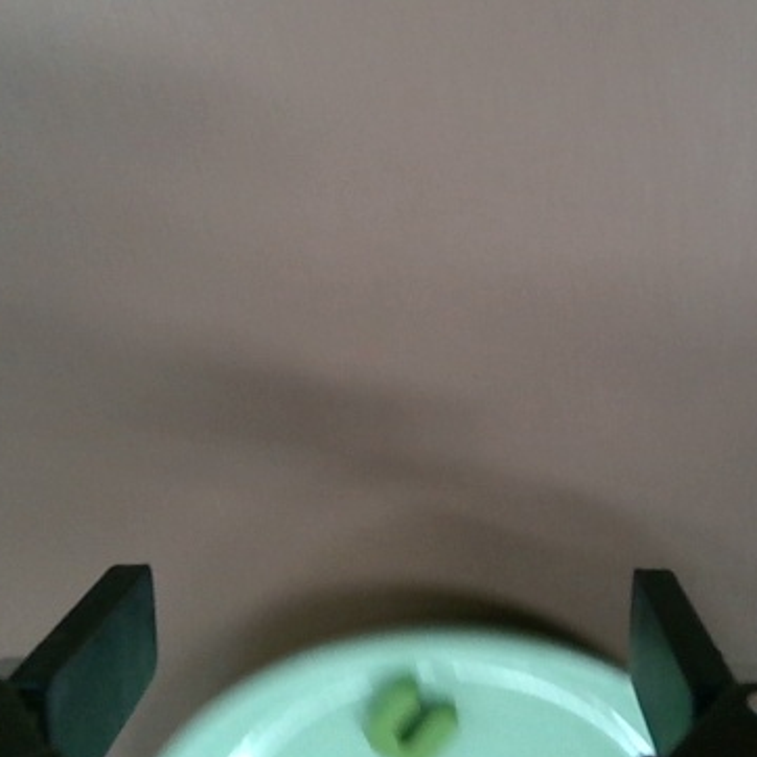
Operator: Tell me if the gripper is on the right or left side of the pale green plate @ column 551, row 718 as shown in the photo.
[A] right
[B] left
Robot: B
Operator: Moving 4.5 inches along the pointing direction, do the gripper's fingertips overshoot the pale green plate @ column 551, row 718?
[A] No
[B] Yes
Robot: B
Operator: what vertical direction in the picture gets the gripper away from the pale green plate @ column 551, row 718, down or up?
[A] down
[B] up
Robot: B
